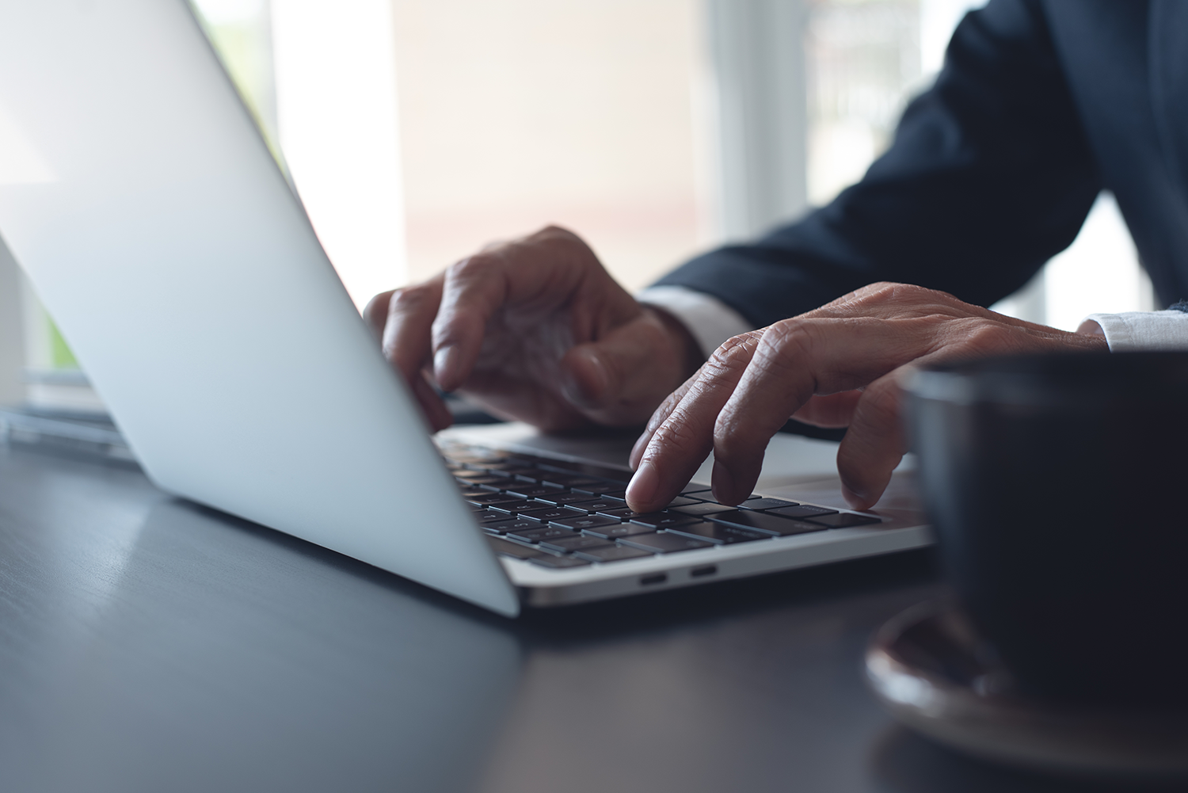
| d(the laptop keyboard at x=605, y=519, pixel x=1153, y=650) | 22 cm |
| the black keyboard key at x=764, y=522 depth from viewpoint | 52 cm |
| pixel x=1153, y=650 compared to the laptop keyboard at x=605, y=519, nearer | pixel x=1153, y=650 |
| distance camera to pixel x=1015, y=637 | 36 cm |
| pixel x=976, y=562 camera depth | 36 cm |
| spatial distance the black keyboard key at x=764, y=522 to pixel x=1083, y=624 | 17 cm |
